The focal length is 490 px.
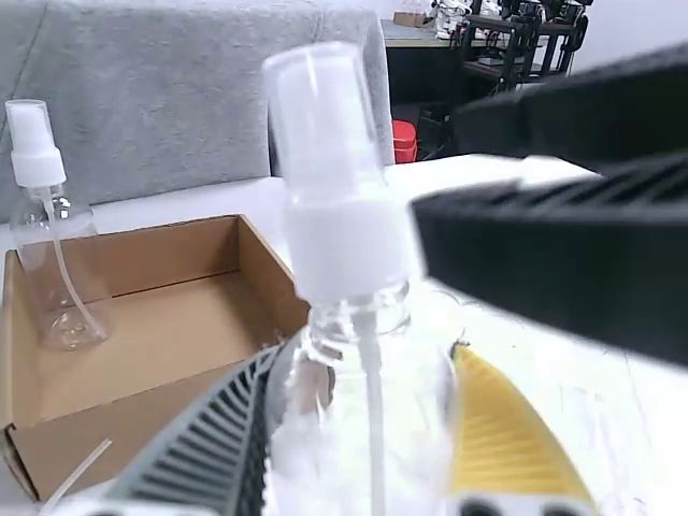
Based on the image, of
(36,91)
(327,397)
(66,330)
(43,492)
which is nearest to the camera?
(327,397)

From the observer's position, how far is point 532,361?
0.943 feet

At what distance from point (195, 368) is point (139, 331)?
0.163ft

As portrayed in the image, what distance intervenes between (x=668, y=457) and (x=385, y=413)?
0.236 metres

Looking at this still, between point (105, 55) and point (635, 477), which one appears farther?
point (105, 55)

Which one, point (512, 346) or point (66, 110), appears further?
point (66, 110)

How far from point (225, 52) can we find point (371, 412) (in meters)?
0.452

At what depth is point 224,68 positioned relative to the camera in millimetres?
477

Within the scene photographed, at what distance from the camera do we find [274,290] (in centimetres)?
30.9

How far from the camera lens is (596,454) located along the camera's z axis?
0.246m

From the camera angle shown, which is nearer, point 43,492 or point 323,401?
point 323,401

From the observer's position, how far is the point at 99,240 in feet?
1.021

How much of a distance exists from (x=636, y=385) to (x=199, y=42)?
0.440 metres

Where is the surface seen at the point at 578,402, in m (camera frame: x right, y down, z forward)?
(0.134, 0.082, 0.270)

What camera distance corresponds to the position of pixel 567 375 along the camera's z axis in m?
0.283

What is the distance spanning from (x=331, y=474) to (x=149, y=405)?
16.0cm

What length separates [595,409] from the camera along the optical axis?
26.8 cm

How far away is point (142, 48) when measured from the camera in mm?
431

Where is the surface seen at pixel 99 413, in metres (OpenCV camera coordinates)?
(-0.105, 0.071, 0.219)

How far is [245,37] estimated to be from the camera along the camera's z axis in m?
0.473

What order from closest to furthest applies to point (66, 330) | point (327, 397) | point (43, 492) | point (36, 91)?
point (327, 397), point (43, 492), point (66, 330), point (36, 91)

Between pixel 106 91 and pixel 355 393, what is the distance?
43.0 centimetres

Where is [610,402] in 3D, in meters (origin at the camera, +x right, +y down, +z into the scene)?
(0.153, 0.083, 0.273)
